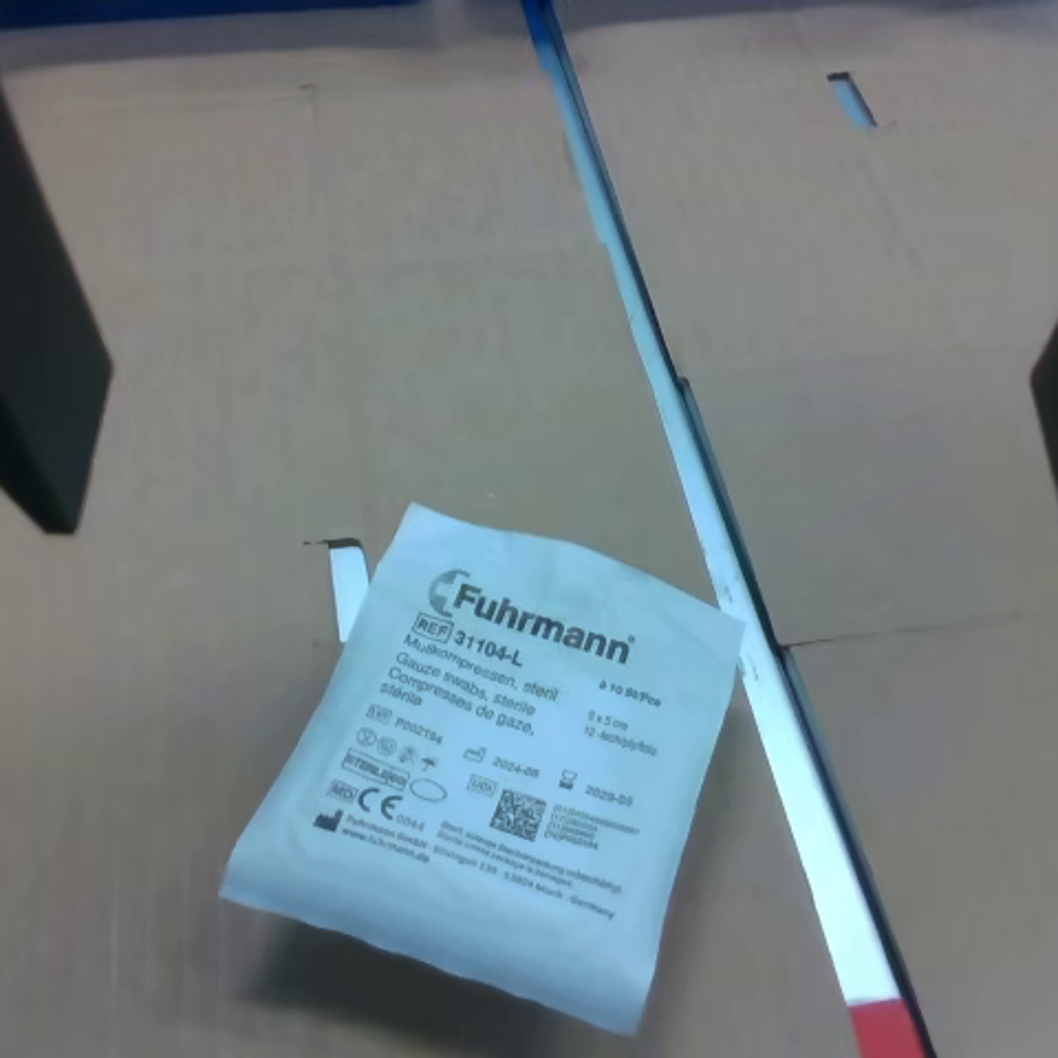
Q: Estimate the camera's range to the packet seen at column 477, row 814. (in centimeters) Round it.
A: approximately 24 cm
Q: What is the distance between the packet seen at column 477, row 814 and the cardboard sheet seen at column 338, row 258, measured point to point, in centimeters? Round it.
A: approximately 18 cm
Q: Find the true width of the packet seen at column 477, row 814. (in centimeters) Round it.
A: approximately 7 cm
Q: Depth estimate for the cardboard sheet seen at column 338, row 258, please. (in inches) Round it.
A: approximately 14 in
